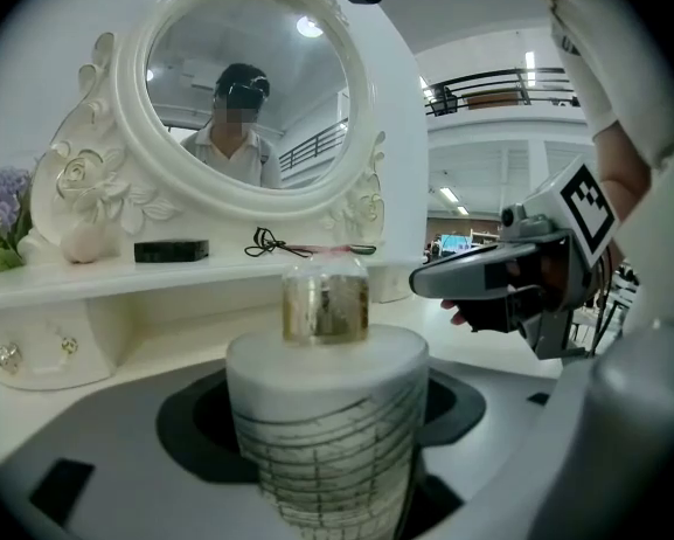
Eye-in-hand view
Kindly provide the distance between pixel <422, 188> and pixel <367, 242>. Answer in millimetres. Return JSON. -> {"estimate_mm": 524}
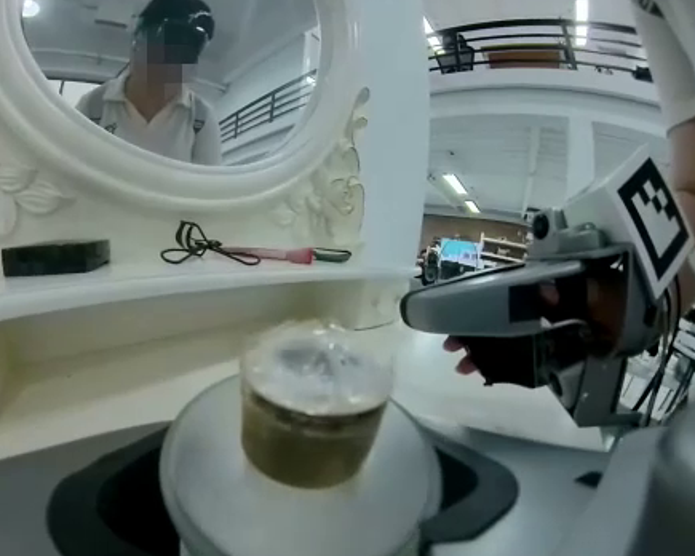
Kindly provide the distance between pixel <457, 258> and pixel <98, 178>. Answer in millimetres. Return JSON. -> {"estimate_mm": 7089}
